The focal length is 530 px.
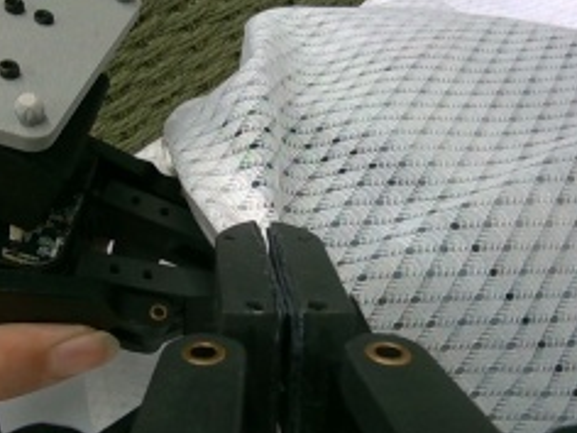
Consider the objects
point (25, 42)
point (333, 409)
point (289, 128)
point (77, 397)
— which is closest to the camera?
point (333, 409)

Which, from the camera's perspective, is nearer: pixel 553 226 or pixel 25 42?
pixel 25 42

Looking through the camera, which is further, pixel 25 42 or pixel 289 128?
pixel 289 128

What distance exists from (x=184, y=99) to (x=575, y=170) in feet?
0.74

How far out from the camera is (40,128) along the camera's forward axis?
0.10 m

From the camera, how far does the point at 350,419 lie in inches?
2.82

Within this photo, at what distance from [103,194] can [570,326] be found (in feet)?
0.46

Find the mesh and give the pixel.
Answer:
(492, 187)

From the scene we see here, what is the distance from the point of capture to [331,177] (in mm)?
165

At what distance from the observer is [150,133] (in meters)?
0.33

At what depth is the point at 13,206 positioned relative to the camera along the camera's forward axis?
131mm

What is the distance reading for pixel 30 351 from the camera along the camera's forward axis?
0.465 ft

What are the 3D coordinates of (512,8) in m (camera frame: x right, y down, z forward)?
(0.133, -0.125, 0.345)

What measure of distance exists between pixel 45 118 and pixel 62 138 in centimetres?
3.0

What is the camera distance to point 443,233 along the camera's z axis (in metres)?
0.16

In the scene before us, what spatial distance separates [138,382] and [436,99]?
17.6 cm

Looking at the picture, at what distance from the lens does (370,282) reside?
152 millimetres

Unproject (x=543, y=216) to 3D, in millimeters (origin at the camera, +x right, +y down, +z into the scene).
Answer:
(70, 0, 158)
